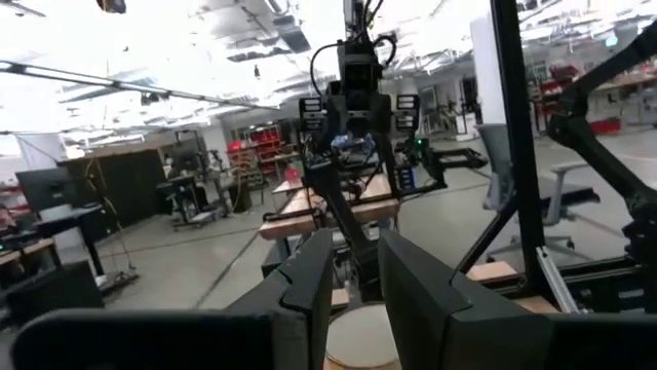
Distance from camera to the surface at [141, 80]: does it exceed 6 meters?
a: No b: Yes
a
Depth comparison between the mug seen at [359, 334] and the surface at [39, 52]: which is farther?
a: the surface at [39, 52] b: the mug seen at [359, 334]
a
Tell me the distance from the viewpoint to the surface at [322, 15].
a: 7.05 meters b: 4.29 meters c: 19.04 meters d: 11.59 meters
b
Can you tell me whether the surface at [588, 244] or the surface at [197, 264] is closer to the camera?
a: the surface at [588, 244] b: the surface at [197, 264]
a
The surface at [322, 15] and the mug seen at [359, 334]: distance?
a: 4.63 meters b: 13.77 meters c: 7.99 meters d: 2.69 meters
a
